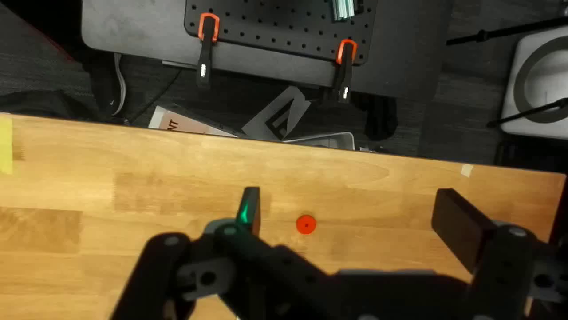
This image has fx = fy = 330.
- what's the gap in depth from the spot at pixel (399, 292) to the spot at pixel (543, 98)
Answer in a sentence.
- The spot at pixel (543, 98) is farther from the camera than the spot at pixel (399, 292) by 120 cm.
- what's the gap in depth from the spot at pixel (238, 58) to the white tape scrap at pixel (466, 170)
Answer in a sentence.
- The white tape scrap at pixel (466, 170) is farther from the camera than the spot at pixel (238, 58) by 13 cm.
- what's the gap in depth from the spot at pixel (343, 190) to the spot at pixel (181, 119)
Answer in a sentence.
- The spot at pixel (181, 119) is farther from the camera than the spot at pixel (343, 190) by 41 cm.
- If you stretched a string from the white tape scrap at pixel (466, 170) straight to the spot at pixel (543, 98), how long would it be? Answer in a sentence.
- A straight line from the white tape scrap at pixel (466, 170) to the spot at pixel (543, 98) would be 94 cm long.
- Would you say the spot at pixel (226, 211) lies more than 120 cm from where the camera is?
- nope
- Calculate the distance from the spot at pixel (428, 177) to the spot at pixel (181, 119). Answer in a sentence.
- From the spot at pixel (428, 177) to the spot at pixel (181, 119) it is 74 cm.
- What is the distance between the camera and the spot at pixel (428, 177)? Answer in a sentence.
- The distance between the camera and the spot at pixel (428, 177) comes out to 65 cm.
